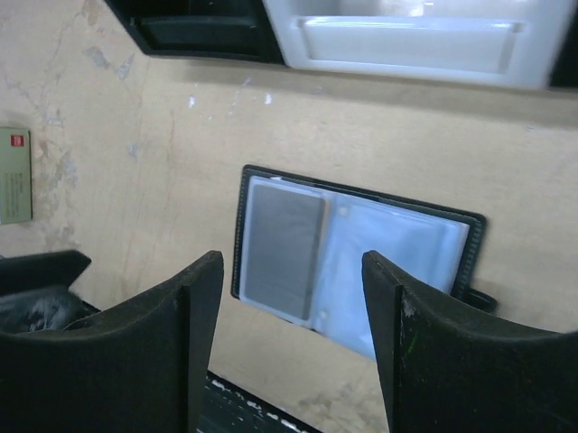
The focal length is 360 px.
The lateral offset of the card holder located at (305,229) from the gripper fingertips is 8mm to the right.
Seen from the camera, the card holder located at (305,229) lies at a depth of 229mm.
